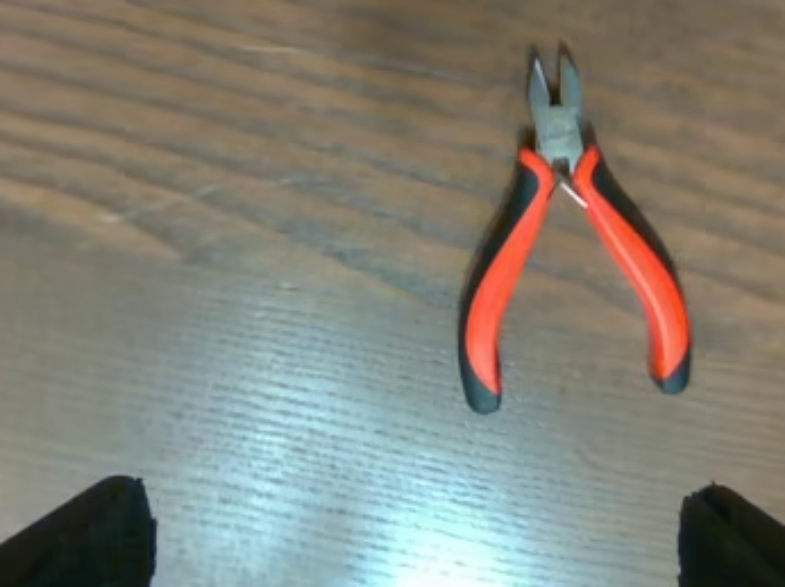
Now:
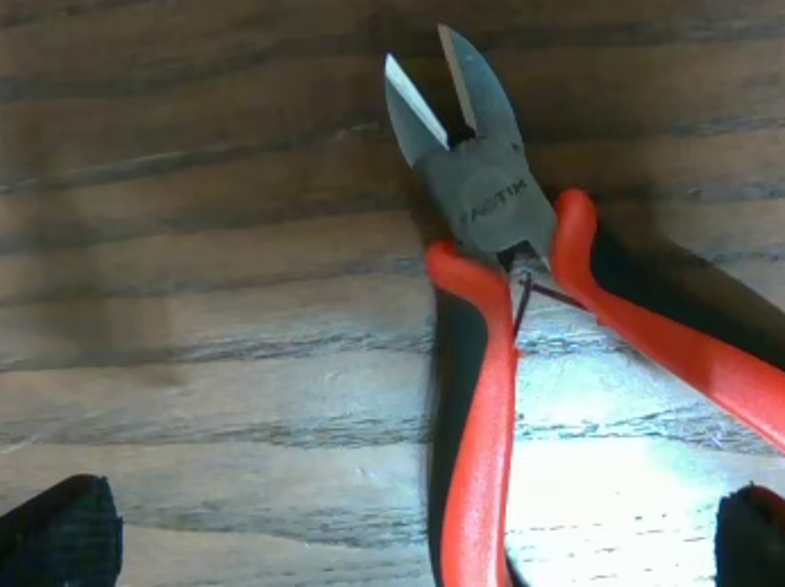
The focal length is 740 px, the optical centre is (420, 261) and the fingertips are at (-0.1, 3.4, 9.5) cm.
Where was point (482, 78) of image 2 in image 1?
[571, 81]
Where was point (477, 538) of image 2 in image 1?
[491, 309]
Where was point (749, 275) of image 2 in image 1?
[654, 219]
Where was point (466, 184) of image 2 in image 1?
[550, 123]
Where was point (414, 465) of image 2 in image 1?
[466, 262]
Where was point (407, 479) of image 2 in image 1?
[459, 269]
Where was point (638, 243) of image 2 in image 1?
[613, 181]
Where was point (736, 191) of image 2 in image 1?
[658, 177]
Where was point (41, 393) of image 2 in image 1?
[301, 159]
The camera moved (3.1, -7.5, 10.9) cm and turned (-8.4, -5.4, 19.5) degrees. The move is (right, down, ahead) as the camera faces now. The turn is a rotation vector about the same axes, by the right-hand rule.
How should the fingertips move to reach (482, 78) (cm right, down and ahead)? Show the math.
Match in image 1: (571, 81)
Lens distortion: small
Without the rotation = (571, 81) rotated by (8.4, 5.4, -19.5) degrees = (560, -99)
Parallax in y = -99 − 78 = -177 px
Pixels from centre = -99 − 261 = -360 px
Depth = (focal length × move down − pixels from centre × move ahead) / parallax = (740 × (-7.5) − (-360) × 10.9) / (-177) = (-5550 − (-3924)) / (-177) = -1626 / (-177) = 9.2 cm
Right of the camera = (x − centre x) × depth / focal length = (482 − 420) × 9.2 / 740 = 0.8 cm
Down from the camera = (y − centre y) × depth / focal length = (78 − 261) × 9.2 / 740 = -2.3 cm
From the fingertips = (right, down, depth) − fingertips = (0.8, -2.3, 9.2) − (-0.1, 3.4, 9.5) = (0.9, -5.7, -0.3) cm
Between the fingers? no
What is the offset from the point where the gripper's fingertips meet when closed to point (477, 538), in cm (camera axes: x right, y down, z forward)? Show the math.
Match in image 1: (491, 309)
Lens distortion: small
Without the rotation = (491, 309) rotated by (8.4, 5.4, -19.5) degrees = (555, 163)
Parallax in y = 163 − 538 = -375 px
Pixels from centre = 163 − 261 = -98 px
Depth = (focal length × move down − pixels from centre × move ahead) / parallax = (740 × (-7.5) − (-98) × 10.9) / (-375) = (-5550 − (-1068.2)) / (-375) = -4481.8 / (-375) = 12.0 cm
Right of the camera = (x − centre x) × depth / focal length = (477 − 420) × 12.0 / 740 = 0.9 cm
Down from the camera = (y − centre y) × depth / focal length = (538 − 261) × 12.0 / 740 = 4.5 cm
From the fingertips = (right, down, depth) − fingertips = (0.9, 4.5, 12.0) − (-0.1, 3.4, 9.5) = (1.0, 1.1, 2.5) cm
Between the fingers? no
